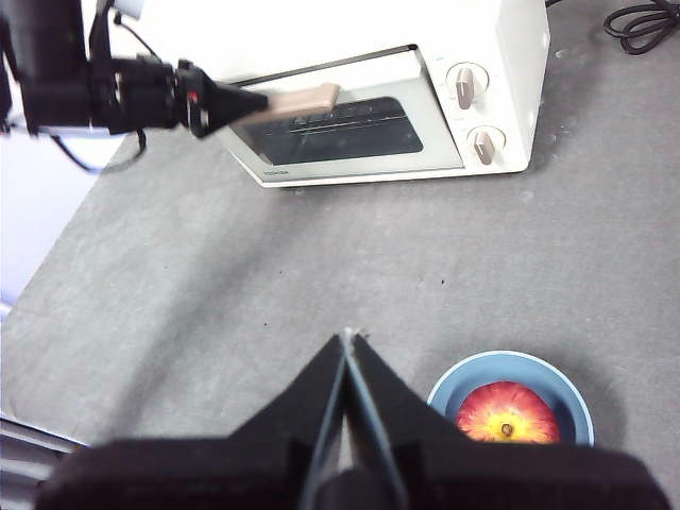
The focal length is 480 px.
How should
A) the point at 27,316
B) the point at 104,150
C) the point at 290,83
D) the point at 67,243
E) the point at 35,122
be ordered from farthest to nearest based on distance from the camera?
the point at 104,150
the point at 67,243
the point at 27,316
the point at 290,83
the point at 35,122

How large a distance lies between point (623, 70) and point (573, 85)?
0.053 meters

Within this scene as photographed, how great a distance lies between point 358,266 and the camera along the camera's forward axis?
22.05 inches

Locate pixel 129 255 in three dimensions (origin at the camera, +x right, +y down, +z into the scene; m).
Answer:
(-0.354, 0.004, 0.775)

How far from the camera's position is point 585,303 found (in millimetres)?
426

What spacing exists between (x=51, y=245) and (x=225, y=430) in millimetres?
634

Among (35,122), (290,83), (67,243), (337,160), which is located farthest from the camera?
(67,243)

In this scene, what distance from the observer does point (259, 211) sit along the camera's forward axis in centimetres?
69.1

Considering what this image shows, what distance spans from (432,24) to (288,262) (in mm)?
330

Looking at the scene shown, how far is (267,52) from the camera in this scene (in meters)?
0.480

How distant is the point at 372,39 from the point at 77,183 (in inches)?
30.50

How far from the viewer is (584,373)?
398 mm

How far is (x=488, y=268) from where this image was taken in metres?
0.486

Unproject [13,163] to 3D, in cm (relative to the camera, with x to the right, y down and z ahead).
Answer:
(-61.4, -16.5, 87.8)

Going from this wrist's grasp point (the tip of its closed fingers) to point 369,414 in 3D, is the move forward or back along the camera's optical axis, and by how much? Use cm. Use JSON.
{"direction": "back", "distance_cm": 4.5}

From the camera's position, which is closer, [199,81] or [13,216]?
[199,81]

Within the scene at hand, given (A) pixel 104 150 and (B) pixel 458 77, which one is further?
(A) pixel 104 150

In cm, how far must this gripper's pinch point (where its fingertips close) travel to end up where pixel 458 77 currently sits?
33.9

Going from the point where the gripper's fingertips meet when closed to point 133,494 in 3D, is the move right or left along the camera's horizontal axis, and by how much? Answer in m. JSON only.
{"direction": "left", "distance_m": 0.023}

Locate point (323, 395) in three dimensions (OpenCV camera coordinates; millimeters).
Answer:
(-5, 28, 93)

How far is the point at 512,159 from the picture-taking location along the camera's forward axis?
48.9cm

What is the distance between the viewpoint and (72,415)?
63.2cm

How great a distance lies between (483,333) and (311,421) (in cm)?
39.6

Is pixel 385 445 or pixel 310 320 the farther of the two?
pixel 310 320

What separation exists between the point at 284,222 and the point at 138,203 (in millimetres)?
344

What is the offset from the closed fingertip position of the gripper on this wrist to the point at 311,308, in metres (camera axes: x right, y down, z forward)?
(-0.043, 0.039, 0.422)

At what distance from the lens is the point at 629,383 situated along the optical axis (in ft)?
1.246
